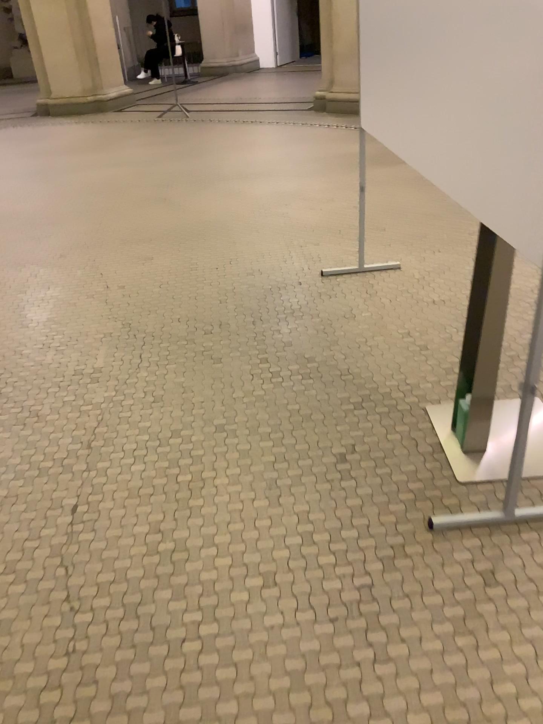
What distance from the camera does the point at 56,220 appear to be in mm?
4438

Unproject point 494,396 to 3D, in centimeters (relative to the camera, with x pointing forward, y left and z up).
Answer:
(217, -81, -15)

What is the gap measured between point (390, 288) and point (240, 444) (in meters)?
1.37

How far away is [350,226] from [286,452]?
2312mm

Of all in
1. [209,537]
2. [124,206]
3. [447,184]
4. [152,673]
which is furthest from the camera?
[124,206]

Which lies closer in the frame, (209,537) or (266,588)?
(266,588)

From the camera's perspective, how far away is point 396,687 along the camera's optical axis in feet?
4.25

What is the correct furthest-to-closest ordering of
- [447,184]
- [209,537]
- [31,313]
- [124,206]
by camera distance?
[124,206] → [31,313] → [447,184] → [209,537]

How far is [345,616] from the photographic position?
145 cm

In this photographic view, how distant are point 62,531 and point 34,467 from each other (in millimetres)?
357

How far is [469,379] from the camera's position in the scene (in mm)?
1873

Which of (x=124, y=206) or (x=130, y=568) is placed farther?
(x=124, y=206)

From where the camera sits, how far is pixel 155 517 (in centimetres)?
178

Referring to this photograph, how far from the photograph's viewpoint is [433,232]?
367 centimetres

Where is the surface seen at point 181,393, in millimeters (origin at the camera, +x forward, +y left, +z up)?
(2348, 349, -152)

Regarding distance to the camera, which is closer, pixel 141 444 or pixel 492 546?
pixel 492 546

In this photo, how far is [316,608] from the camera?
1.48 metres

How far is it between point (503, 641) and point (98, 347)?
6.58ft

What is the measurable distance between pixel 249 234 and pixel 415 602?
2815mm

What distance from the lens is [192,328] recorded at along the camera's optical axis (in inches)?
111

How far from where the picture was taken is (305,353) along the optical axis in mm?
2533

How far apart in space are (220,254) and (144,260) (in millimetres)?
463

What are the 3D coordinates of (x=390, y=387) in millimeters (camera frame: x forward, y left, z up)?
(2268, -453, -126)
